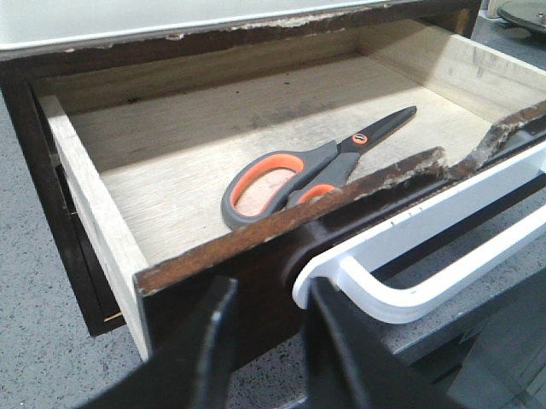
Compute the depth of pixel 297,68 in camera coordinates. 39.8 cm
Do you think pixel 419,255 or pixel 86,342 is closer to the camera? pixel 419,255
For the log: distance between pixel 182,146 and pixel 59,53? 11.1 cm
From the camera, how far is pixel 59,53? 19.5 cm
